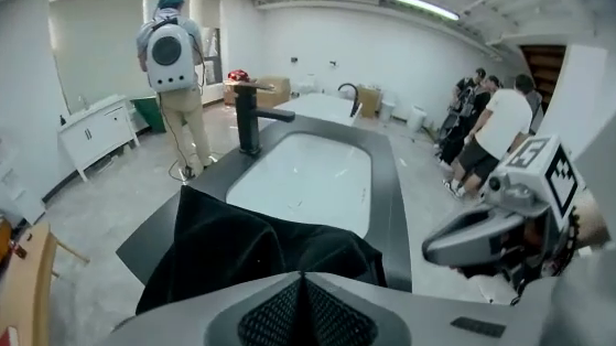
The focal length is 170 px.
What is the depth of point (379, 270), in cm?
23.2
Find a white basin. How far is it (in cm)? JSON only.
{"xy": [315, 180], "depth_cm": 43.3}
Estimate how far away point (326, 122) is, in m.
0.721
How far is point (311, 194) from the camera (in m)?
0.392
